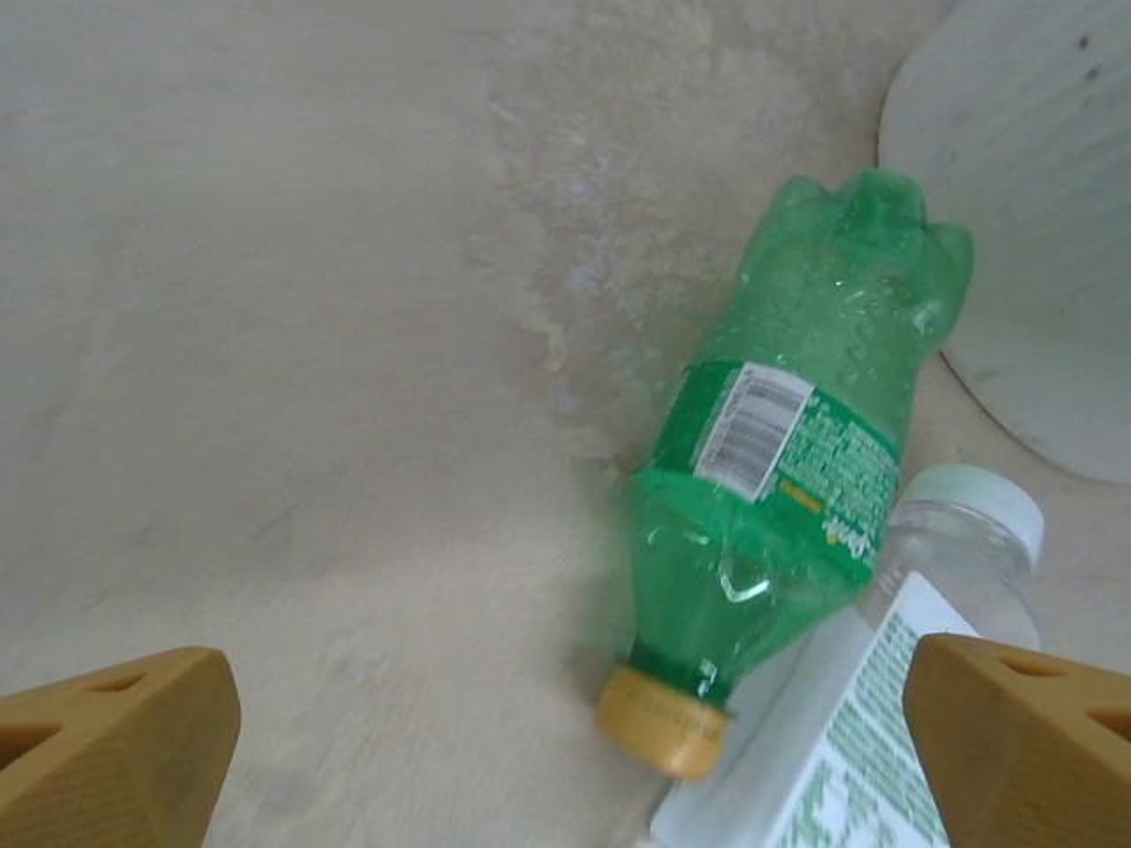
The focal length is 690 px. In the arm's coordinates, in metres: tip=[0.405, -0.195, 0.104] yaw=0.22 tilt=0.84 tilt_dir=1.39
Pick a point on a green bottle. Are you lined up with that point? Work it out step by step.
Green bottle: pixel (787, 451)
Where the gripper would land, going straight down: (425, 654)
Offset right in the picture ≈ 0.065 m
Offset up in the picture ≈ 0.044 m
Picture right, in the arm's axes = (cos(yaw), sin(yaw)) = (cos(0.22), sin(0.22)) = (0.976, 0.218)
Picture up, in the arm's axes = (-sin(yaw), cos(yaw)) = (-0.218, 0.976)
Move = offset right · picture right + offset up · picture up = 0.065 · (0.976, 0.218) + 0.044 · (-0.218, 0.976) = (0.054, 0.057) m
Target = tip + move = (0.405, -0.195) + (0.054, 0.057) = (0.459, -0.138) m
Length of the move = √(0.054² + 0.057²) = 0.079 m
Lined up (within 0.02 m)? 0.079 ≥ 0.02, so no
